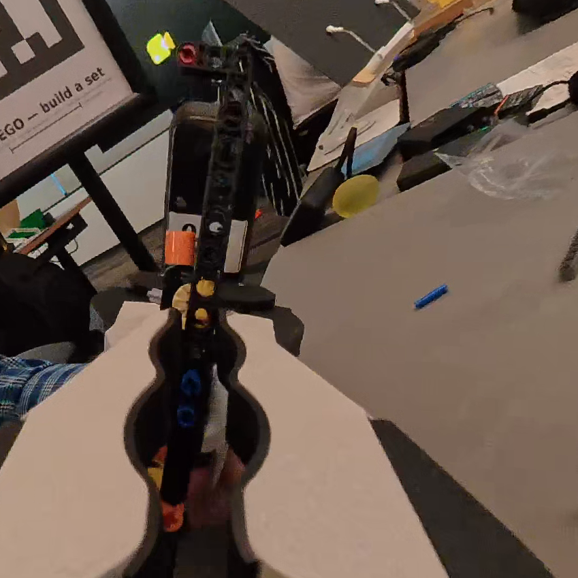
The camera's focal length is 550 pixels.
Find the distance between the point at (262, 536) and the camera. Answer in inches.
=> Approx. 2.8 inches.
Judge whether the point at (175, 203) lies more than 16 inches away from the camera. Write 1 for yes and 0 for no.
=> 0
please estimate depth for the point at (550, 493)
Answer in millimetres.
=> Approx. 228 millimetres.
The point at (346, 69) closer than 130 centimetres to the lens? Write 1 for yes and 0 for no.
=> 1
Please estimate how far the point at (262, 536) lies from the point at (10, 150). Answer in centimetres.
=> Approx. 65.8 centimetres.
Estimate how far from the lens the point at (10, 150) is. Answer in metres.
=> Approx. 0.612 metres.
